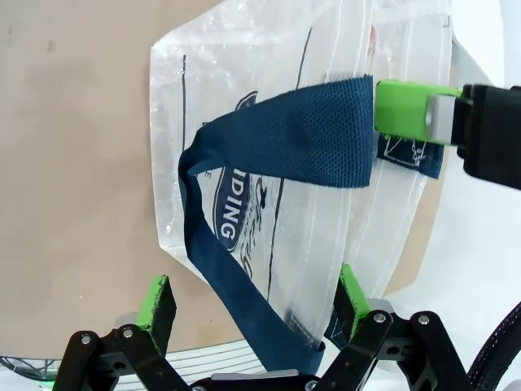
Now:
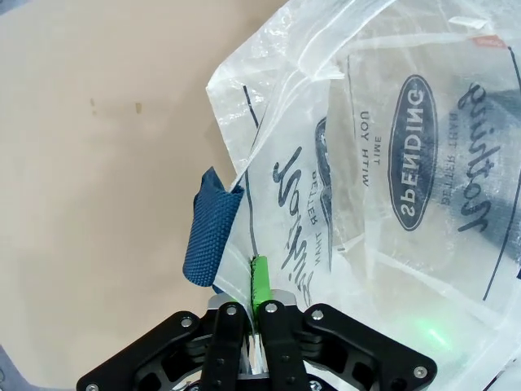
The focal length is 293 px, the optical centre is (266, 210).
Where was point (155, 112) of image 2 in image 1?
[67, 55]
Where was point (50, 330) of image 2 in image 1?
out of view
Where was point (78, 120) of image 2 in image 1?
out of view
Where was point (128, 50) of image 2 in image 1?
out of view
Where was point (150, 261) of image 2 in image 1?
[21, 216]
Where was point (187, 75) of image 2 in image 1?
[110, 26]
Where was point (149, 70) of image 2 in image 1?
[76, 12]
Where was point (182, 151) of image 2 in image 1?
[80, 103]
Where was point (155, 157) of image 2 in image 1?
[52, 103]
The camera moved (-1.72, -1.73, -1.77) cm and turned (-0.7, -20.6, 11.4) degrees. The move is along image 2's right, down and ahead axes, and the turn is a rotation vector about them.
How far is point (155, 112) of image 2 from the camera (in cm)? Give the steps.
Same point in image 1: (67, 55)
Lens distortion: too large to triangulate
Estimated depth ≈ 30.9 cm
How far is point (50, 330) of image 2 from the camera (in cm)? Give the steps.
Same point in image 1: out of view, so can't triangulate
Estimated depth ≈ 32.6 cm
